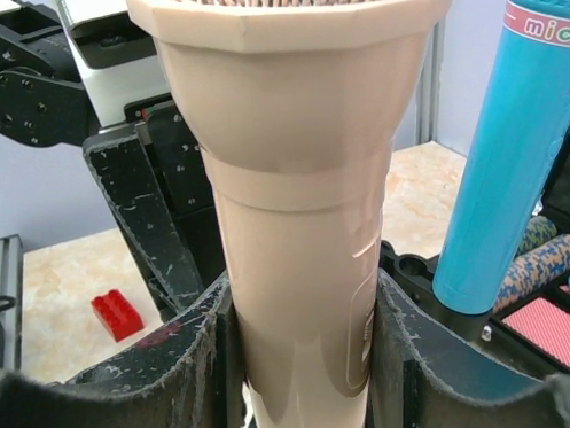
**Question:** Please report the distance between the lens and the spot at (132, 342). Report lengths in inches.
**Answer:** Somewhere near 20.9 in.

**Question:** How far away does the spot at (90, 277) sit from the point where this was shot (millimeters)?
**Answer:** Roughly 641 mm.

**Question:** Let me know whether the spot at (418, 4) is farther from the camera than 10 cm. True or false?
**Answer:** false

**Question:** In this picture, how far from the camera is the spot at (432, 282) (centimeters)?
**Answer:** Its depth is about 24.9 cm.

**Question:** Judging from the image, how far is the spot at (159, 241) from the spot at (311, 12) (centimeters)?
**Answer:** Just about 15.1 cm.

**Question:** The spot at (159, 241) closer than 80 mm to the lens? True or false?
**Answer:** false

